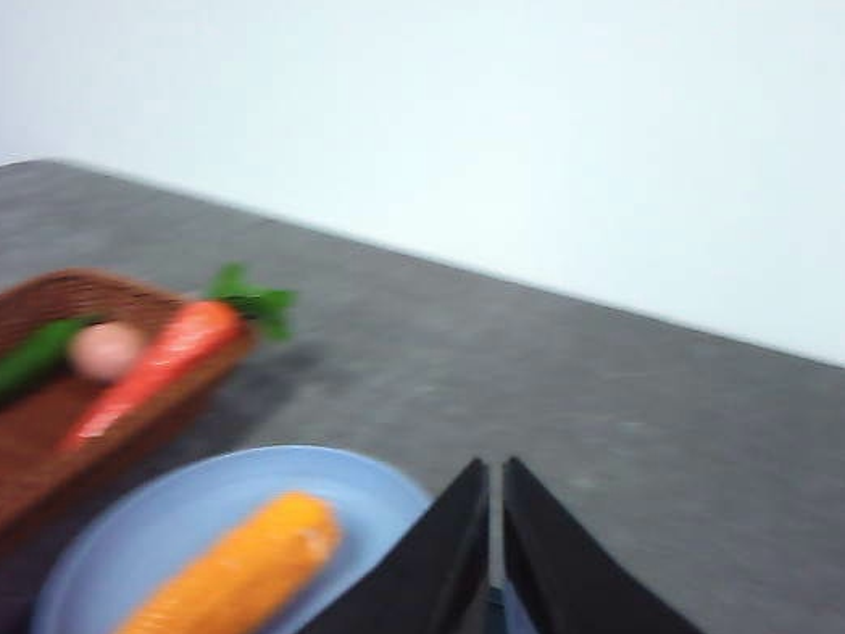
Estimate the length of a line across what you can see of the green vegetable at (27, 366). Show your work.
True span ≈ 2.8 cm
Edge pixels: (14, 348), (38, 380)
Span in the image = √((38 − 14)² + (380 − 348)²) = 40 px
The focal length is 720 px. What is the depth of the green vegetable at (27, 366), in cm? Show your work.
Distance from the camera = focal length × true span / span in the image = 720 × 2.8 / 40 = 50.4 cm
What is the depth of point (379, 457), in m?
0.515
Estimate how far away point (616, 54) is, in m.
0.654
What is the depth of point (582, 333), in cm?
70.7
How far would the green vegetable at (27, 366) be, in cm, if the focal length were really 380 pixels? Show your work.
Distance from the camera = focal length × true span / span in the image = 380 × 2.8 / 40 = 26.6 cm
